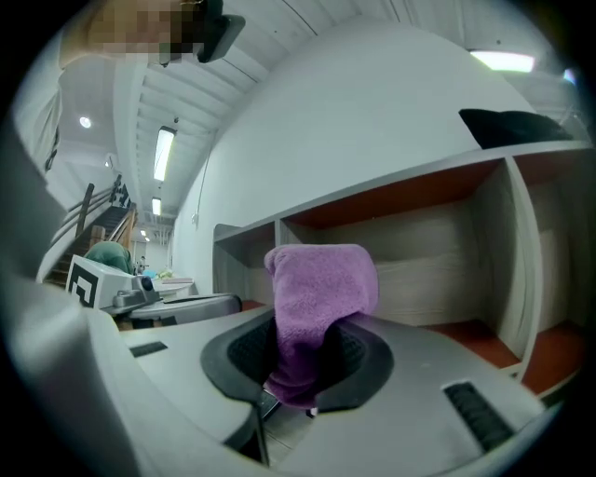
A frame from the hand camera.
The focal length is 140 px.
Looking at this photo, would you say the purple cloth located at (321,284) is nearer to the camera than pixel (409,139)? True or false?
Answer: true
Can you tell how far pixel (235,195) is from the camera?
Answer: 27.2 inches
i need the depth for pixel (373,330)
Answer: 2.4 inches
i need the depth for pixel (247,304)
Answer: 16.5 inches
